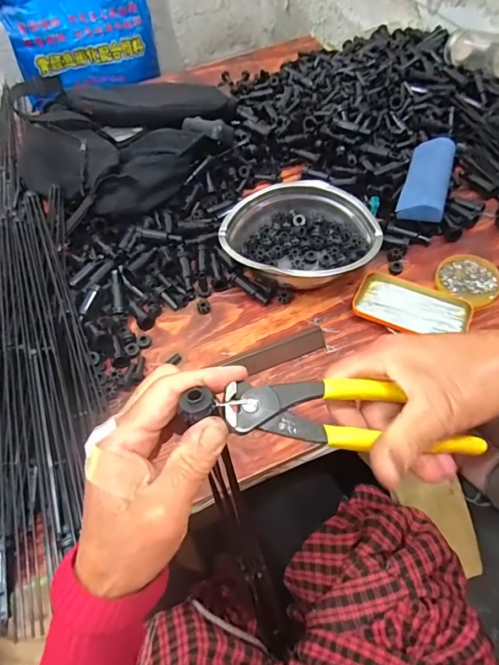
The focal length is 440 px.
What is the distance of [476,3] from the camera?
0.90 metres

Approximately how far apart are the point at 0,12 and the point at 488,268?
1605 mm

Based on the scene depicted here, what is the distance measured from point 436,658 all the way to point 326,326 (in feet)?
1.24

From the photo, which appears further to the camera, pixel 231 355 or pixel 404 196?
pixel 404 196

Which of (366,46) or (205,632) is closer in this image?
(205,632)

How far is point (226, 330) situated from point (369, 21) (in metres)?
1.18

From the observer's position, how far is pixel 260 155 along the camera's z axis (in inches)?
31.23

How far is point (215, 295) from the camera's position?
634mm

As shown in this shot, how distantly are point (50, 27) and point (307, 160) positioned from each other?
3.923ft

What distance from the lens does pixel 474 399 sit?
0.791 ft

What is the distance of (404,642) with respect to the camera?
1.493ft

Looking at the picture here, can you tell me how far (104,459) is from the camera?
22.7 centimetres

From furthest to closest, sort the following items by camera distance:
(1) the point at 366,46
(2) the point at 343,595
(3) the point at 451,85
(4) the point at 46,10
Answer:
(4) the point at 46,10 > (1) the point at 366,46 > (3) the point at 451,85 > (2) the point at 343,595

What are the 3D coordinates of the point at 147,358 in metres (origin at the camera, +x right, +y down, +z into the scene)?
(-0.135, 0.035, 0.576)

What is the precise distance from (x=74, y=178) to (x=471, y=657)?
81.7cm

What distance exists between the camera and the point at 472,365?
0.25m

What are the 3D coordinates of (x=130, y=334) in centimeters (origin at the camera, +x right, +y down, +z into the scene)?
(-16.2, 0.3, 59.7)

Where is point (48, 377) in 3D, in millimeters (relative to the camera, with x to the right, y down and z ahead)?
(-244, 55, 531)

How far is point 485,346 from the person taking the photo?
24.9 centimetres

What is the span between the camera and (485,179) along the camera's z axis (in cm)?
72.2

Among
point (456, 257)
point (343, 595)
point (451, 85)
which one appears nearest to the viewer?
point (343, 595)

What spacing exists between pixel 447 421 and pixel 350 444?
54 millimetres
